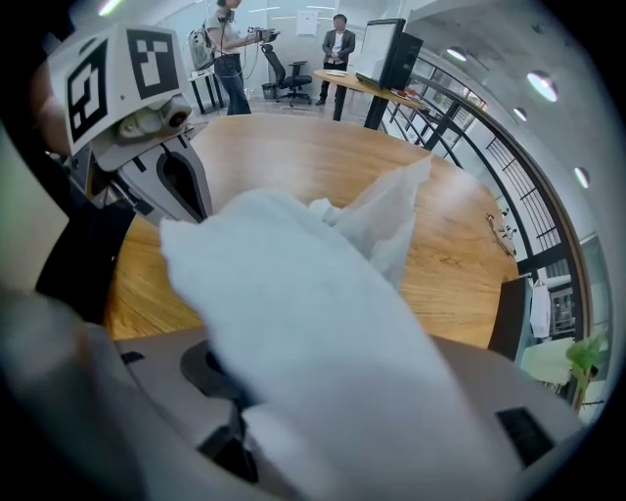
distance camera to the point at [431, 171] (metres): 0.29
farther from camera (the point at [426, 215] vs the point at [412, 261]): point at [426, 215]
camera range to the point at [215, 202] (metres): 0.21
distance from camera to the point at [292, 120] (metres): 0.31
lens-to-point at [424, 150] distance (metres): 0.33
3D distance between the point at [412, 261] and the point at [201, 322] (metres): 0.29
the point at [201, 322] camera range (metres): 0.14
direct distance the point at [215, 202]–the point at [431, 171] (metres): 0.48
